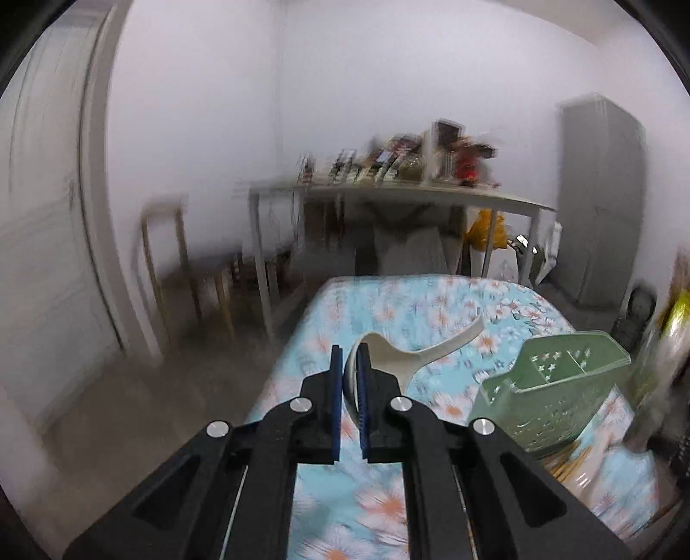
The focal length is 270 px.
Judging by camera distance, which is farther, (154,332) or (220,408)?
(154,332)

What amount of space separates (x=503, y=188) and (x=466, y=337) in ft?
7.12

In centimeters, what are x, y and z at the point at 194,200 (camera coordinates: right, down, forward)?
(-84.4, -50.1, 125.3)

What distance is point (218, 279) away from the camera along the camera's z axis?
959mm

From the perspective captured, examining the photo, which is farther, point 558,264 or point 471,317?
point 558,264

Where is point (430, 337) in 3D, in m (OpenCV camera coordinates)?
(0.148, 0.083, 0.444)

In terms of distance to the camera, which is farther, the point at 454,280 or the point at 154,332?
the point at 154,332

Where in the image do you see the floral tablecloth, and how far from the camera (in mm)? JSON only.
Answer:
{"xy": [388, 302], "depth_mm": 561}

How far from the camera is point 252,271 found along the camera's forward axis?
5.242 feet

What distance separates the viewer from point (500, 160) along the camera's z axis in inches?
65.96

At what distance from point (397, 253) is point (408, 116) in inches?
49.78

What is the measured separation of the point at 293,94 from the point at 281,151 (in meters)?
0.55

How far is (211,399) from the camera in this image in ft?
2.87

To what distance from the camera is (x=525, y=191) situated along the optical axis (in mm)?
1718

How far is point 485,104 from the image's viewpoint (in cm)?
149.8

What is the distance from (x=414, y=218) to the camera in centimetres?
174.6

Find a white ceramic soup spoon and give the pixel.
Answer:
(415,357)

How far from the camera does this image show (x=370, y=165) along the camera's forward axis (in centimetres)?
127.6

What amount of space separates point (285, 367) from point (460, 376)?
26.7 centimetres
